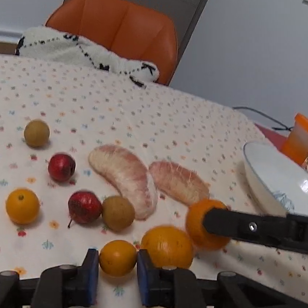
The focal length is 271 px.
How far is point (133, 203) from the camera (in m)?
0.226
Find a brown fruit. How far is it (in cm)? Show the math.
Location: (118, 213)
Edges: (118, 195), (118, 231)
Size in pixels = 231 - 195 = 36 px
Physical size ~ 2.8 cm
Depth = focal length * physical size / size in pixels = 271 * 2.8 / 36 = 21.1 cm
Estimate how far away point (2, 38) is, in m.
1.274
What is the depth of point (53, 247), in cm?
17.8
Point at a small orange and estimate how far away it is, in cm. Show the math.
Location: (118, 258)
Edges: (117, 240), (117, 277)
Size in pixels = 277 - 240 = 37 px
Physical size ~ 2.4 cm
Depth = focal length * physical size / size in pixels = 271 * 2.4 / 37 = 17.6 cm
